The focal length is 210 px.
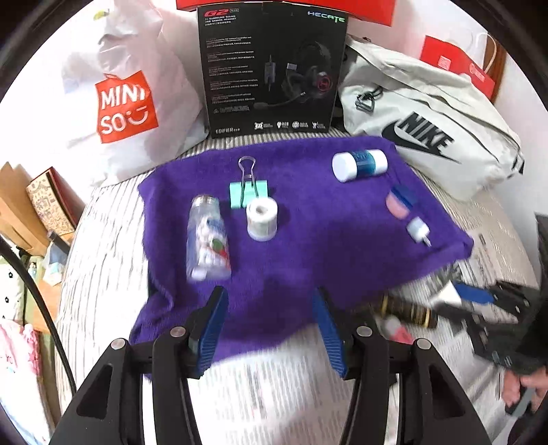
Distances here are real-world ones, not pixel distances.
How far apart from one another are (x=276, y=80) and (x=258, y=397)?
0.372 meters

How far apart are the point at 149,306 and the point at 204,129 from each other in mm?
282

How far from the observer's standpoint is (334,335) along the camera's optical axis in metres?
0.078

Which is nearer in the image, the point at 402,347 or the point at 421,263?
the point at 402,347

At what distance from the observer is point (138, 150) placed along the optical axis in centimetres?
22.3

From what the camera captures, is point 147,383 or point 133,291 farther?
point 133,291

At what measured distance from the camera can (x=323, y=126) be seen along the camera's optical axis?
323 mm

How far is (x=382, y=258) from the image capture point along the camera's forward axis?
0.194 metres

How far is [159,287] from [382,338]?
15.4 centimetres

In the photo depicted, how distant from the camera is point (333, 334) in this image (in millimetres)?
79

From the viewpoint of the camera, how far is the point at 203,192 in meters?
0.235

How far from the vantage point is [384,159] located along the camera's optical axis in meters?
0.242

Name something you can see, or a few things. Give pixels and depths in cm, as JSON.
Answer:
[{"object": "green binder clip", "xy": [248, 191], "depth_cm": 22.0}, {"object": "white tape roll", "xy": [261, 219], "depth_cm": 18.4}, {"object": "USB plug", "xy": [417, 231], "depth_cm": 19.4}, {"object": "purple cloth", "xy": [308, 219], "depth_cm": 21.9}, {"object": "Miniso bag", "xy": [126, 103], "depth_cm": 15.6}, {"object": "headset box", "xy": [274, 68], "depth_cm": 22.6}]

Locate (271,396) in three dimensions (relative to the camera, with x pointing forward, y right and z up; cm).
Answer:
(13.1, 0.0, -12.5)

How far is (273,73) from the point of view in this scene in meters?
0.233

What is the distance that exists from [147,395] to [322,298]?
0.172 m

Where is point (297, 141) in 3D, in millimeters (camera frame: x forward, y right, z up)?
(251, 34, 124)

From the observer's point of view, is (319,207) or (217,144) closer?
(319,207)
